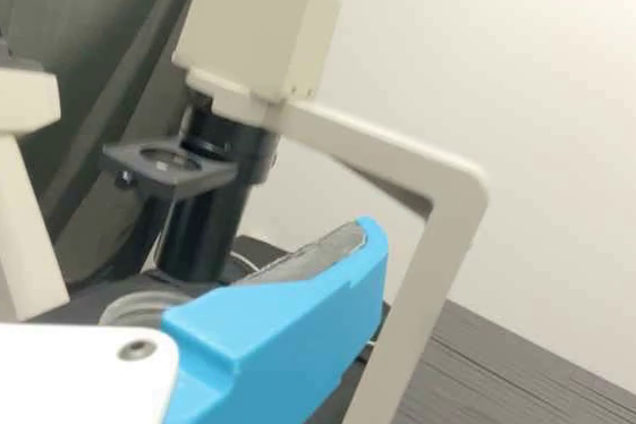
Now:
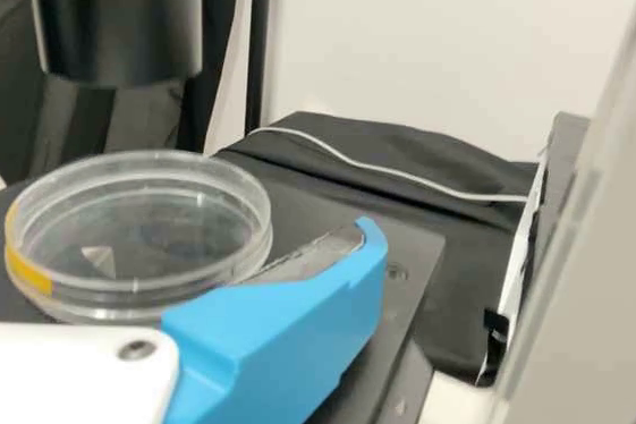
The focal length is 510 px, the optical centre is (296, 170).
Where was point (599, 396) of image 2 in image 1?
out of view
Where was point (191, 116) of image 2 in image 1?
[148, 217]
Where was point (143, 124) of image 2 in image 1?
[104, 216]
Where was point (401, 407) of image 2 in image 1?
out of view
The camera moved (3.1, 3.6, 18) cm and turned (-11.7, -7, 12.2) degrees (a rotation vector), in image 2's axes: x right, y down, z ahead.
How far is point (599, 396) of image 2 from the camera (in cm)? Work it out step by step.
Same point in image 1: out of view, so can't triangulate
Estimated depth ≈ 10.2 cm
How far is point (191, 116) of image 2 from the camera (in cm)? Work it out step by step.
Same point in image 1: (148, 217)
Lens distortion: small
Without the rotation = (148, 217) rotated by (11.7, 7, -12.2) degrees = (216, 136)
Parallax in x = 216 − 191 = 25 px
Pixels from centre = 216 − 296 = -80 px
Depth = (focal length × move right − pixels from centre × move ahead) ÷ parallax = (510 × 3.1 − (-80) × 18) ÷ 25 = (1581 − (-1440)) ÷ 25 = 3021 ÷ 25 = 120.8 cm
